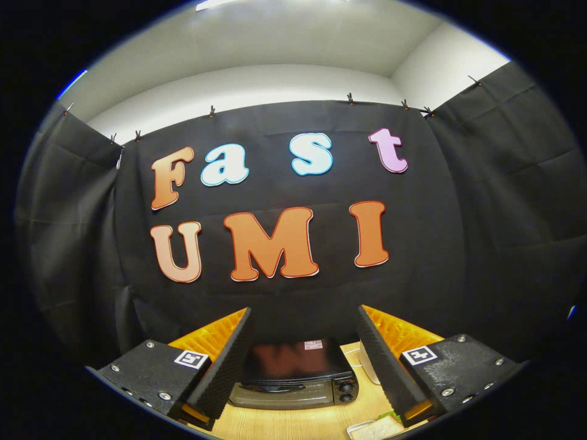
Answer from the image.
Checking: how far is point (198, 145) from my camera right now (centimetres)?
=> 86.6 cm
Distance between point (254, 294) and point (277, 87) please
Answer in centimetres.
=> 142.0 cm
Give me the depth of point (254, 294). Answer in centimetres.
=> 73.5 cm
How far from the camera would you say point (310, 330) is (centimetres)?
=> 70.6 cm
Depth comparison between point (277, 87) and point (203, 319): which is farther?
=> Point (277, 87)
